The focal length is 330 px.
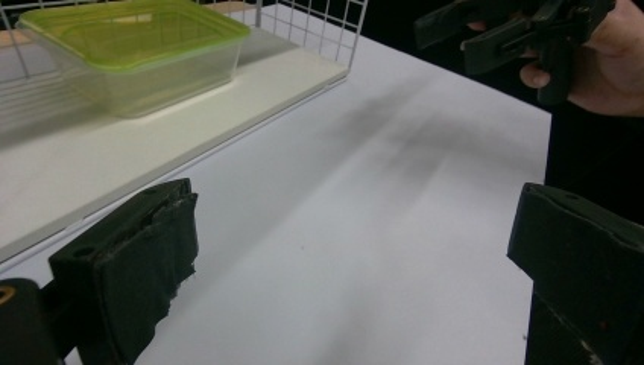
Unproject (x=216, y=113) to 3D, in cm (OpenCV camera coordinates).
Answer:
(-9.3, -6.1, 28.9)

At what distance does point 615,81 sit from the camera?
26.4 centimetres

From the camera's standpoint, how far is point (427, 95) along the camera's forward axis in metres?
0.443

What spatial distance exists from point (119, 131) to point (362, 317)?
8.54 inches

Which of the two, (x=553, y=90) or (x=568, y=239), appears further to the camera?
(x=553, y=90)

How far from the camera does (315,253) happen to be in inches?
8.51

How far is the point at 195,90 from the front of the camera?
29.7 cm

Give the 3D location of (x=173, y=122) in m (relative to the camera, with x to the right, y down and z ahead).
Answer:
(-0.120, -0.049, 0.267)

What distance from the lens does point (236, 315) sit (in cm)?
17.6

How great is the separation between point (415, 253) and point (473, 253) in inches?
1.84

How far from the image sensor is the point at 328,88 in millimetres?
393

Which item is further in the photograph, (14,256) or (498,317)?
(498,317)

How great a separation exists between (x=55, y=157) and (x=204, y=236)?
0.369ft

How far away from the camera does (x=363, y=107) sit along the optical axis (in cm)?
38.1

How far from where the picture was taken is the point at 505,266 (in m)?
0.238

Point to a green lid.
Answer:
(132, 52)

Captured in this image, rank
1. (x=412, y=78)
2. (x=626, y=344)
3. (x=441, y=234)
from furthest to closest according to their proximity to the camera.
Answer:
(x=412, y=78) → (x=441, y=234) → (x=626, y=344)

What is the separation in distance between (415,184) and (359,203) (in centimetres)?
6.4
